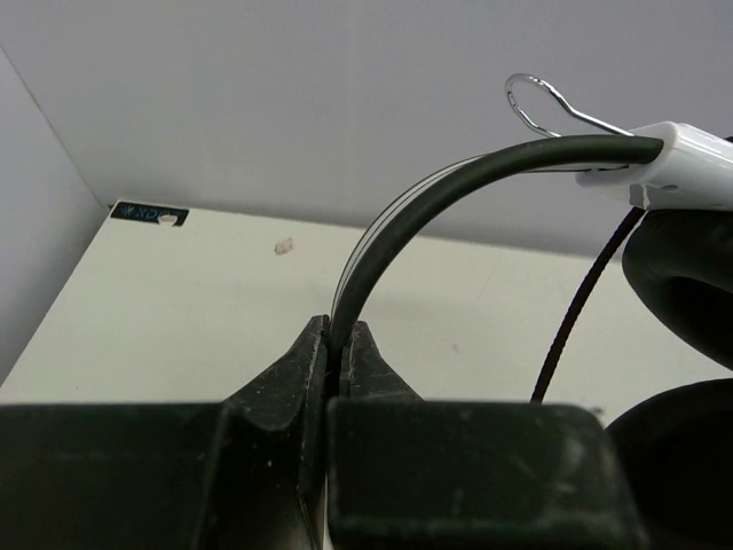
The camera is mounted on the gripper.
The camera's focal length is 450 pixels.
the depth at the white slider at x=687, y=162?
Estimated at 12.0 cm.
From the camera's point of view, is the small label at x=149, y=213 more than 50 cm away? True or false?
True
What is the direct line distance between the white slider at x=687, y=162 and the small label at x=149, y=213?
I get 66.7 cm.
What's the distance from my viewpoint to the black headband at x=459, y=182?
The black headband at x=459, y=182 sits about 11.7 cm away.
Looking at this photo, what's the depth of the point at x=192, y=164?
About 59.7 cm.
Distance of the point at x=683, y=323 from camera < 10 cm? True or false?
False
